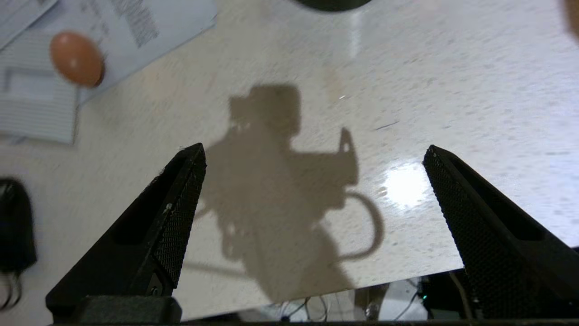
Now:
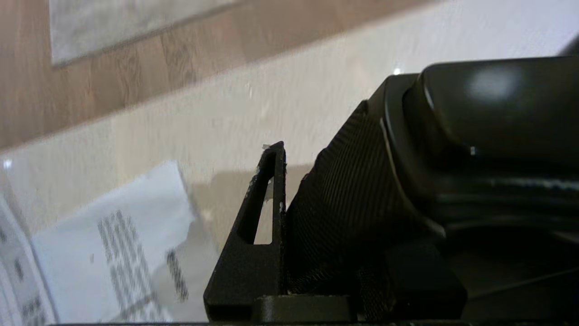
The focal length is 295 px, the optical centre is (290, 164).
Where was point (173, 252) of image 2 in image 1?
out of view
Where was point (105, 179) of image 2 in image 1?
out of view
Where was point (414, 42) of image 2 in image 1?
out of view
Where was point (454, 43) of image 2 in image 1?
out of view
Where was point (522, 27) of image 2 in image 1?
out of view
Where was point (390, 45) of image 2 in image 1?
out of view
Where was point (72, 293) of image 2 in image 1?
out of view
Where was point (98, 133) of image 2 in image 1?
out of view
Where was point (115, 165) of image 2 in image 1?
out of view
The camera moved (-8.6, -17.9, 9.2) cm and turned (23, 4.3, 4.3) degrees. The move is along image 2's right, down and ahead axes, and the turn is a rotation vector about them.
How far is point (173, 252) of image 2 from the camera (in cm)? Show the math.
Same point in image 1: out of view, so can't triangulate
Estimated depth ≈ 28.9 cm
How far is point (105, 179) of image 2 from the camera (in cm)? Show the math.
Same point in image 1: out of view, so can't triangulate
Estimated depth ≈ 32.7 cm
